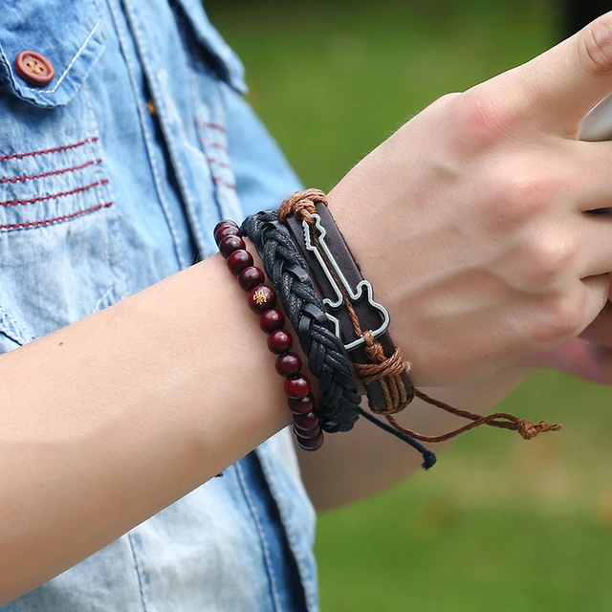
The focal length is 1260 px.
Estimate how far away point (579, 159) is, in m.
0.351
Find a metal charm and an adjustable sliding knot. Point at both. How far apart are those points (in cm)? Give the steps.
Metal charm: at (345, 285), depth ≈ 35.3 cm
Adjustable sliding knot: at (535, 428), depth ≈ 38.3 cm
Gap across the image ≈ 7.3 cm
Depth gap = 38.3 - 35.3 = 3.0 cm
Straight-line distance = √(gap across the image² + depth gap²) = √(7.3² + 3.0²) = 7.9 cm
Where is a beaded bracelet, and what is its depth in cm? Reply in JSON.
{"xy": [275, 334], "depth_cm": 34.9}
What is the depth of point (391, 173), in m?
0.359
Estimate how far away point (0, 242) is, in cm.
37.0
